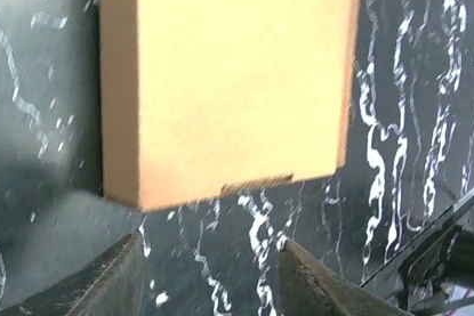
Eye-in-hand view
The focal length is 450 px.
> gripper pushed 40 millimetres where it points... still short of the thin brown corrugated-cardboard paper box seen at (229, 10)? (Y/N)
Y
